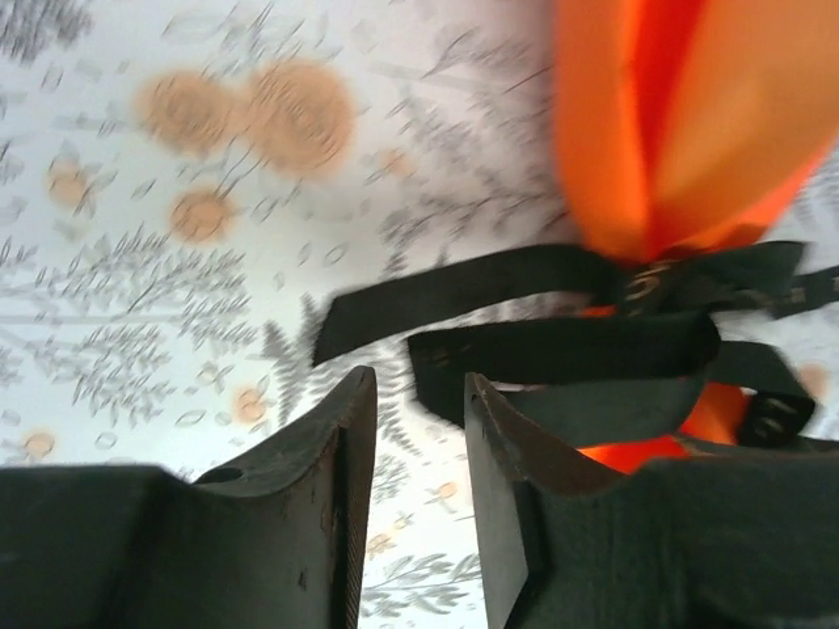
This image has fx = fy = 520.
- If the image were flipped top to bottom before planning, on which side, right or left, would the orange paper at 698,105 appear?
= right
- Gust hitting the orange paper at 698,105 on its centre-facing side: would it move right or left in the photo?
= right
